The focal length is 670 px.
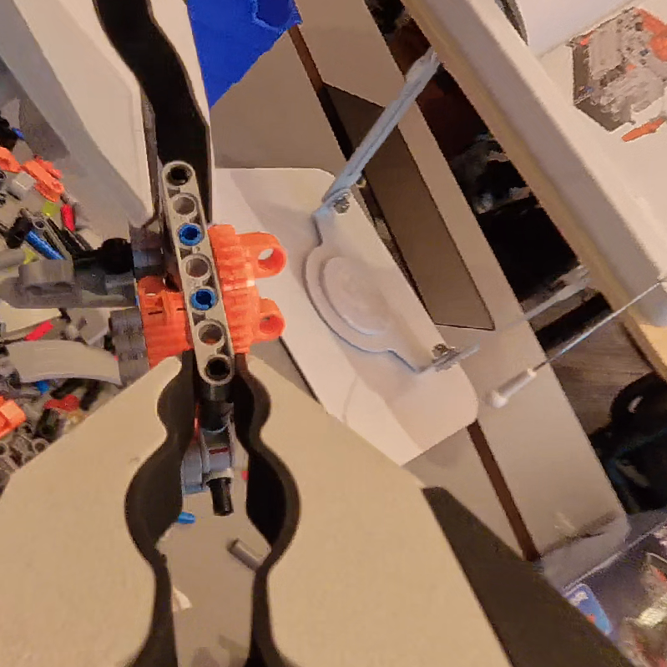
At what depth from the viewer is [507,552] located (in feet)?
0.284

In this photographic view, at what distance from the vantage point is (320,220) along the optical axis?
50.1 centimetres

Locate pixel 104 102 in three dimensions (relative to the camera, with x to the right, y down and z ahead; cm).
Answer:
(-5.0, -4.8, 14.4)

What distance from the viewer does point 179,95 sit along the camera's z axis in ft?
0.547

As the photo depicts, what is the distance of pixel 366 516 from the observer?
3.51 inches

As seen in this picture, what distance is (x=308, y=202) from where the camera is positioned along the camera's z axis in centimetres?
51.4

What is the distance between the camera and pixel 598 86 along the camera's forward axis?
354mm

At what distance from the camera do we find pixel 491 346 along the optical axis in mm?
599

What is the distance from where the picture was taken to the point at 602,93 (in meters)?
0.353

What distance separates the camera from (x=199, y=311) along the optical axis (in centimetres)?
13.4
